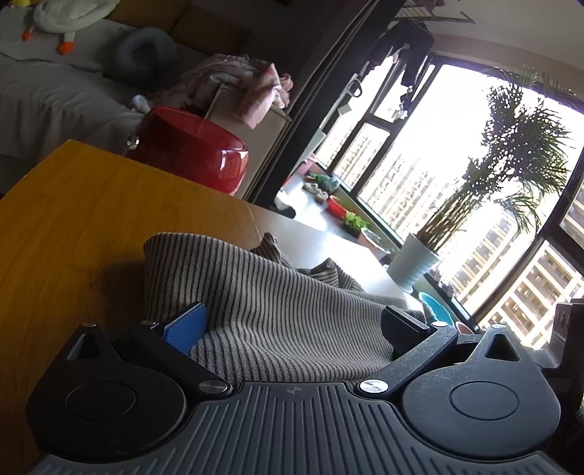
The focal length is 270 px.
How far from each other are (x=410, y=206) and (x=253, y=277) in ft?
8.881

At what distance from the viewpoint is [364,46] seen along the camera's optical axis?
1.138m

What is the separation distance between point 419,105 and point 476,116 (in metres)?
0.780

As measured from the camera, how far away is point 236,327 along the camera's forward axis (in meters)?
0.156

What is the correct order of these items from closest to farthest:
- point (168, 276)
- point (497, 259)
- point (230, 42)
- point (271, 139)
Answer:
point (168, 276)
point (271, 139)
point (230, 42)
point (497, 259)

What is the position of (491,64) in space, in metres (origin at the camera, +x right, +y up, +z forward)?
(1.952, 1.740, 1.708)

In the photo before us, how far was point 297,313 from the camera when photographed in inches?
7.21

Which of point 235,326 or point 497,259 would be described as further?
point 497,259

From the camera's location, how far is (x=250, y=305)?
0.549ft

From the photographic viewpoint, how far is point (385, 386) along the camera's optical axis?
63 mm

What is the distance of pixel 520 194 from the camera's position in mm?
1507

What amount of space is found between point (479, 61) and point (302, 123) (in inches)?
90.57

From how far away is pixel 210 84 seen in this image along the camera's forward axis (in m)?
0.677

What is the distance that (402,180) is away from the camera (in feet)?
8.833

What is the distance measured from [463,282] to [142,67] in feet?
8.220

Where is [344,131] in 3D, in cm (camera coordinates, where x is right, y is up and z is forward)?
(73.6, 158.8, 366.2)

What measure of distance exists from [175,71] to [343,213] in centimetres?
208.6

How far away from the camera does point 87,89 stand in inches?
24.09

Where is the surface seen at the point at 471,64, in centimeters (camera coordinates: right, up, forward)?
(190.5, 190.1, 198.3)

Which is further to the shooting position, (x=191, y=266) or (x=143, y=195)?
(x=143, y=195)

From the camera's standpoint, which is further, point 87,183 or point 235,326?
point 87,183

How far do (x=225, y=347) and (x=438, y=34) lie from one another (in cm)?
367.2

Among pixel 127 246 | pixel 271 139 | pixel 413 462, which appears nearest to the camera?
pixel 413 462
